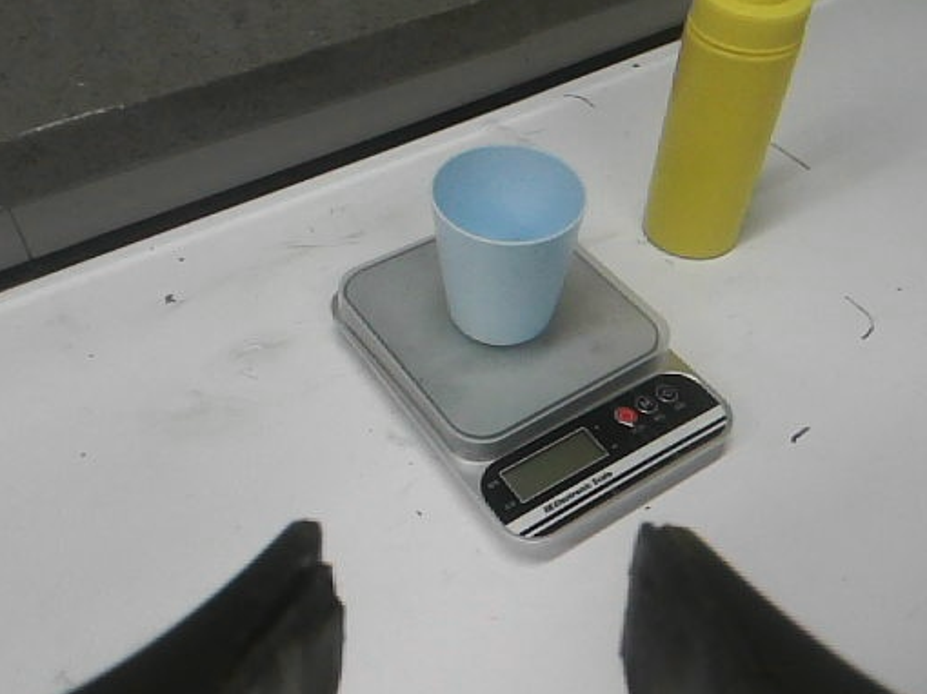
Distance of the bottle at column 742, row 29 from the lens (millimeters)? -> Roughly 462 millimeters.
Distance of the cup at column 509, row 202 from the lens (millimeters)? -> Roughly 463 millimeters.
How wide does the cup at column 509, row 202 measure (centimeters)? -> Roughly 6.6 centimeters.
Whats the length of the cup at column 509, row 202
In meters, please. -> Roughly 0.100 meters.
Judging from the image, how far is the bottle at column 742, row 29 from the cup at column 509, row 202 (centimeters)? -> Roughly 14.9 centimeters.
